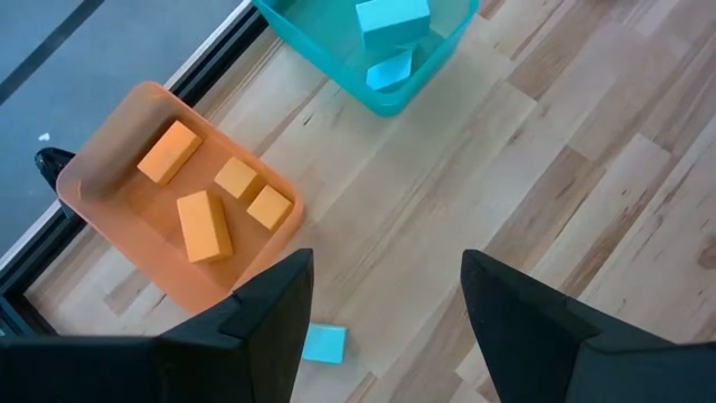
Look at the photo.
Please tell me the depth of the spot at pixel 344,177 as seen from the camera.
0.349 metres
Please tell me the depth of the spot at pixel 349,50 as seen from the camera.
0.371 metres
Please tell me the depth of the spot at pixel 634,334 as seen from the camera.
0.060 metres
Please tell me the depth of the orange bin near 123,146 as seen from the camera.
0.337 metres
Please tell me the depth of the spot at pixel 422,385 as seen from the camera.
0.310 metres
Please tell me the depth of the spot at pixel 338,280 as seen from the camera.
0.332 metres
